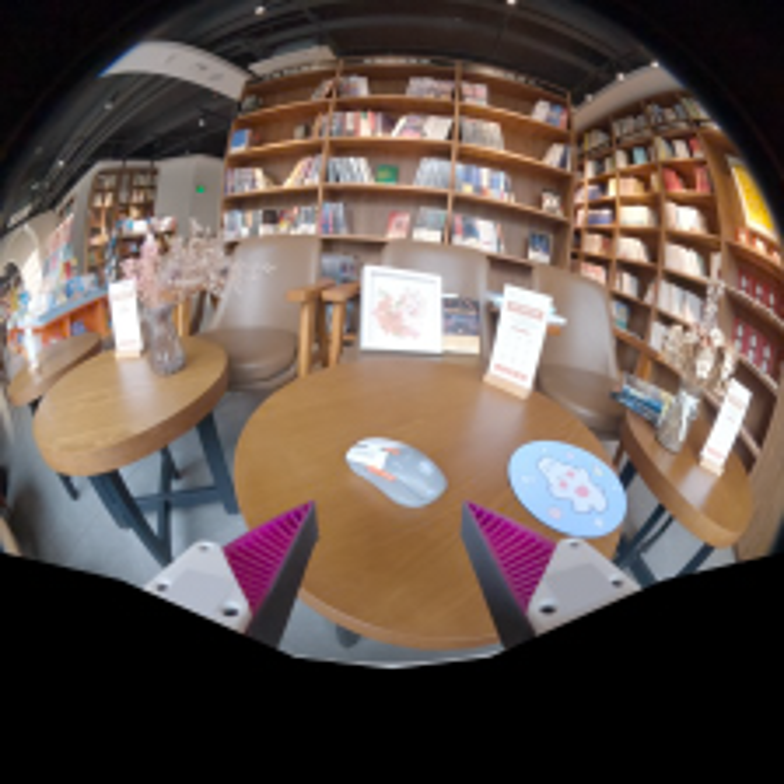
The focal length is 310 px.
Not the length, the width: how wide is the pale grey mouse at column 400, row 470 in inches? Round it.
2

From where this photo was taken, how far away is the pale grey mouse at column 400, row 470 in inches? Round it.
13

